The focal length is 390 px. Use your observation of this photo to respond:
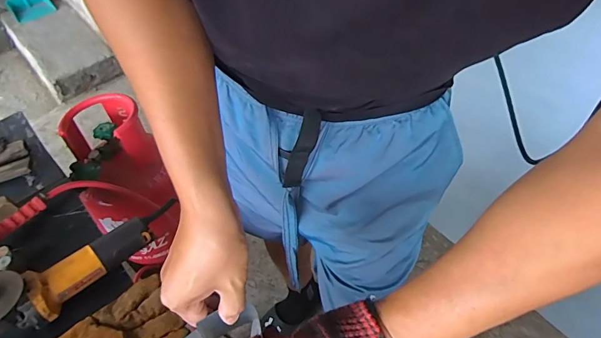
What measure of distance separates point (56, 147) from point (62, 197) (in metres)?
1.172

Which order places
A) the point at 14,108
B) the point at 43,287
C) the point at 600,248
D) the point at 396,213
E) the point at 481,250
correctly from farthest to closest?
the point at 14,108 → the point at 43,287 → the point at 396,213 → the point at 481,250 → the point at 600,248

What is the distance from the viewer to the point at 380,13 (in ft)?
0.719

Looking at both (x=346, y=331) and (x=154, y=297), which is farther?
(x=154, y=297)

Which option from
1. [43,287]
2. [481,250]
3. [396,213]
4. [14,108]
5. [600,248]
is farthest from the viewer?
[14,108]

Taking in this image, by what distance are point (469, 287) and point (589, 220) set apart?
0.090 m

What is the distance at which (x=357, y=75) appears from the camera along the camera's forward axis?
288 mm

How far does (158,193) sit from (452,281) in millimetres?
878

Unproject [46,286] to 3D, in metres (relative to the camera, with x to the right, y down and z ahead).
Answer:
(-0.387, 0.179, 0.582)

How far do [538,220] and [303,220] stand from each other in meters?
0.341

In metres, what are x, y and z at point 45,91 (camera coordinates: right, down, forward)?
(-1.563, -0.476, 2.338)

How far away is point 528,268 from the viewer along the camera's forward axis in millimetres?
280

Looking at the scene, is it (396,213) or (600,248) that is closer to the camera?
(600,248)

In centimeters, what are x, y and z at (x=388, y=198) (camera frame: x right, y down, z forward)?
(11.1, 3.8, 50.4)

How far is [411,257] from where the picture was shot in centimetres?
57.2

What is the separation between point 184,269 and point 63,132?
2.687ft

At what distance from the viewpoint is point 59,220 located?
75.0cm

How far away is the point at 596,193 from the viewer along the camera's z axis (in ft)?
0.842

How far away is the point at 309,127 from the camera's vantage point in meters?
0.431

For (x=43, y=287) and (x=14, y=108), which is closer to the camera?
(x=43, y=287)

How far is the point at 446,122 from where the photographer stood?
47.7 cm

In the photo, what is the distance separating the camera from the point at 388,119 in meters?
0.462

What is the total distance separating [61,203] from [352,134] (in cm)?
66.6
